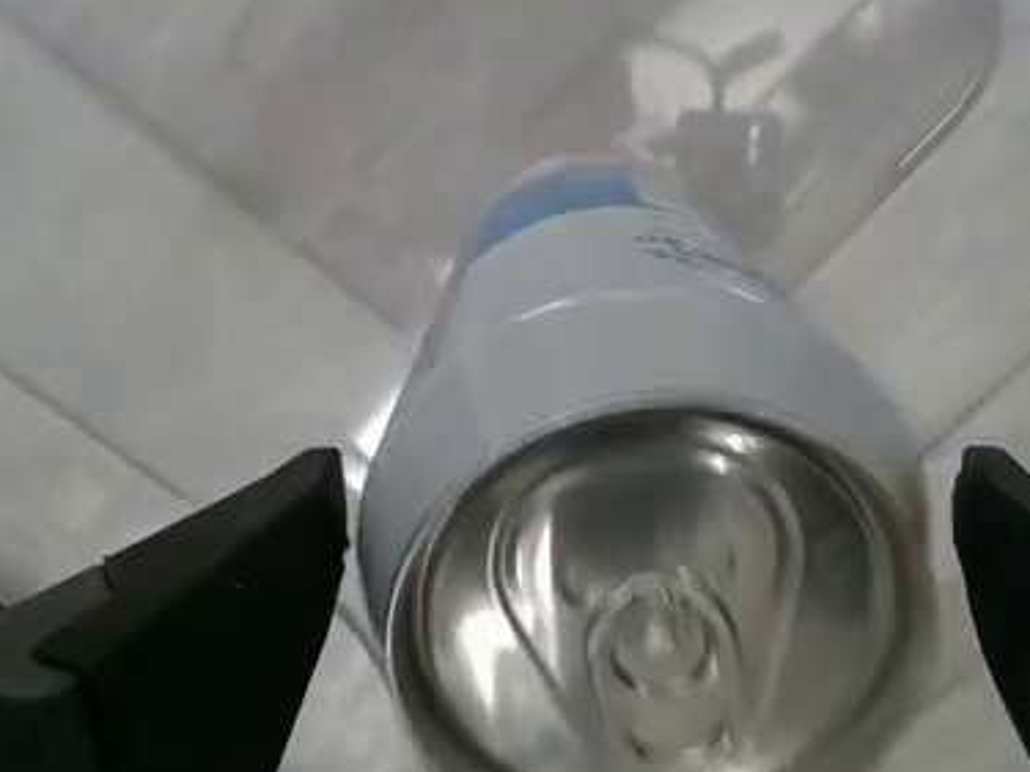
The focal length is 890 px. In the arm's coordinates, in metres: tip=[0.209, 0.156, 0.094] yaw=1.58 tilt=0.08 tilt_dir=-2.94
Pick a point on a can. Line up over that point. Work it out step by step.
Can: at (649, 592)
Where the gripper would land: (654, 499)
Offset right in the picture ≈ -0.001 m
Offset up in the picture ≈ -0.003 m
Picture right, in the arm's axes = (cos(yaw), sin(yaw)) = (cos(1.58), sin(1.58)) = (-0.009, 1.000)
Picture up, in the arm's axes = (-sin(yaw), cos(yaw)) = (-1.000, -0.009)
Move = offset right * picture right + offset up * picture up = -0.001 * (-0.009, 1.000) + (-0.003) * (-1.000, -0.009) = (0.003, -0.001) m
Target = tip + move = (0.209, 0.156) + (0.003, -0.001) = (0.212, 0.155) m
Distance to move = sqrt(0.003^2 + (-0.001)^2) = 0.003 m
Lined up already (within 0.02 m)? 0.003 < 0.02, so yes
